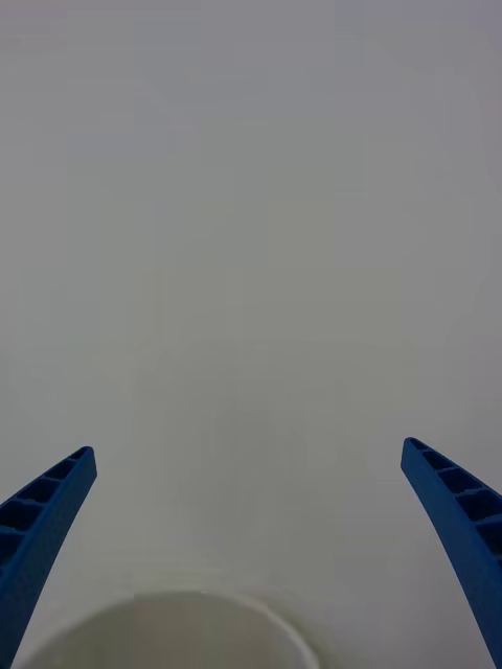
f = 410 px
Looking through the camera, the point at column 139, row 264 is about 33.0 centimeters away.
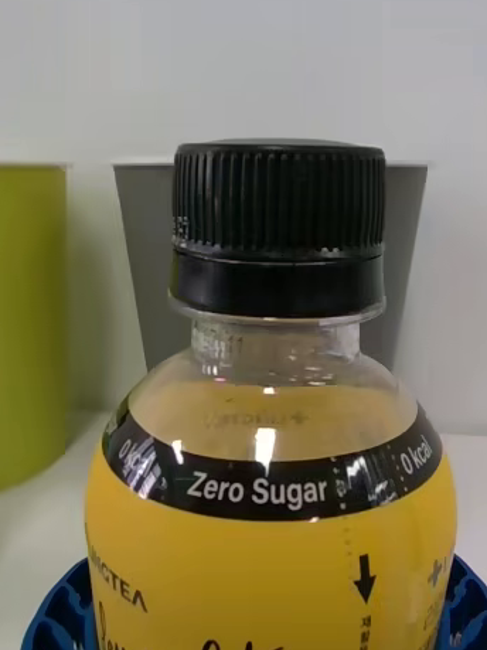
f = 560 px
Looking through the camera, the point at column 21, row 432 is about 41.2 centimeters away.
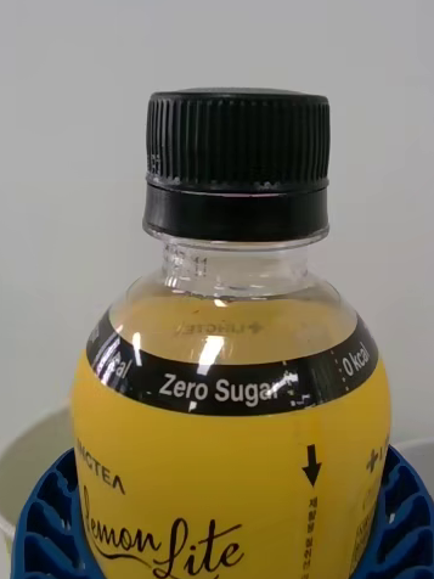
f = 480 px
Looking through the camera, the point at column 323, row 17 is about 31.7 centimeters away.
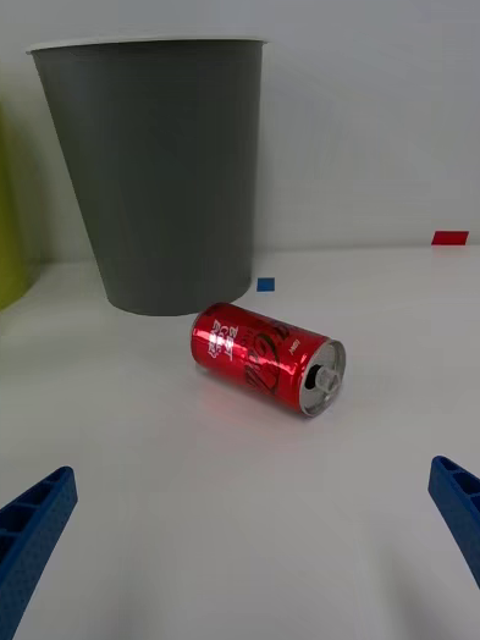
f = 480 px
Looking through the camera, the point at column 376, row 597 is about 20.3 centimeters away.
